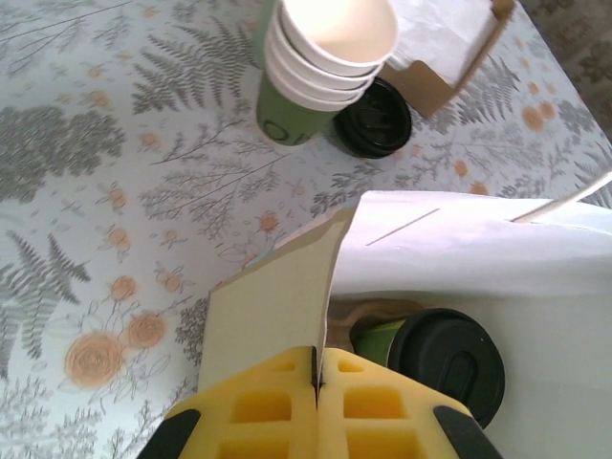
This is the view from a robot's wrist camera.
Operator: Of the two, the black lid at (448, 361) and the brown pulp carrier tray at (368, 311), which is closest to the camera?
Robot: black lid
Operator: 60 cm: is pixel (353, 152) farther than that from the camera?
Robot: no
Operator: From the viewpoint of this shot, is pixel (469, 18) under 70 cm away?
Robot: yes
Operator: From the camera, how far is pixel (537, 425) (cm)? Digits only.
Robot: 22.8
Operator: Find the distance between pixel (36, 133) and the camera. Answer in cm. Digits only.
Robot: 31.4
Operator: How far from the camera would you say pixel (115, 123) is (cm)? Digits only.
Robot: 33.8
